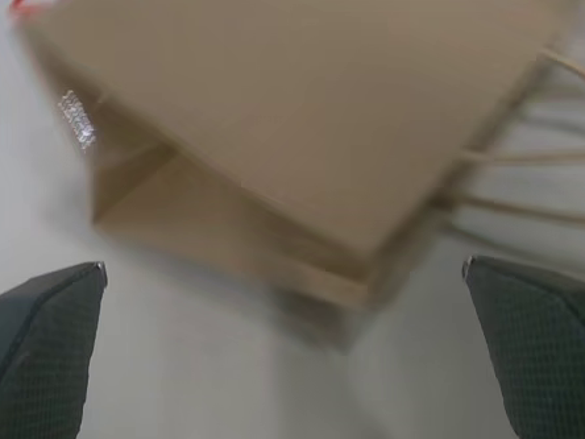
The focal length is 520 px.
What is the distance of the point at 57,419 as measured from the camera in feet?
0.230

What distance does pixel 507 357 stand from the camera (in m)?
0.089

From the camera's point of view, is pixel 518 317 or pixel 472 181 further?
pixel 472 181

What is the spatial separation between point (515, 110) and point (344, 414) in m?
0.151

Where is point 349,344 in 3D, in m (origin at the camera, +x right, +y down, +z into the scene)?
(0.017, 0.038, 0.158)

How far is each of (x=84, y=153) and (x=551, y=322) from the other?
0.512 feet

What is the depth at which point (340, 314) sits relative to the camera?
0.168 m

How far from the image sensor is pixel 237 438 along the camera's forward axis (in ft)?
0.466

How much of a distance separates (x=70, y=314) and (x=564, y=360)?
0.238ft

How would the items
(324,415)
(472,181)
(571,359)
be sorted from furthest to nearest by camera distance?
(472,181)
(324,415)
(571,359)

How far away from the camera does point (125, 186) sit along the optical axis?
0.205m

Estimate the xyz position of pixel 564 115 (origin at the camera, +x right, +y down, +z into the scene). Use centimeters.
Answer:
(10.6, -4.0, 21.7)

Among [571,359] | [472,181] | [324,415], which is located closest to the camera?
[571,359]

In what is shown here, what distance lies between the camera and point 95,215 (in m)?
0.206

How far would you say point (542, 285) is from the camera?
81 mm

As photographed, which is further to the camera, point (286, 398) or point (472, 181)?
point (472, 181)

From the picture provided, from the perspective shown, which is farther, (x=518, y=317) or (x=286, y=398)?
(x=286, y=398)

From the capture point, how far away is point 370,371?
150 millimetres

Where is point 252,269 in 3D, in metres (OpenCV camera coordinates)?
(-0.014, 0.017, 0.176)

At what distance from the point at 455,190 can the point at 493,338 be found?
0.366 feet

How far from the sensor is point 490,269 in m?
0.098

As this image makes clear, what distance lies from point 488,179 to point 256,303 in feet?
0.317

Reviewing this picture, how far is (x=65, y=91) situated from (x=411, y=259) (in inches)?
5.11
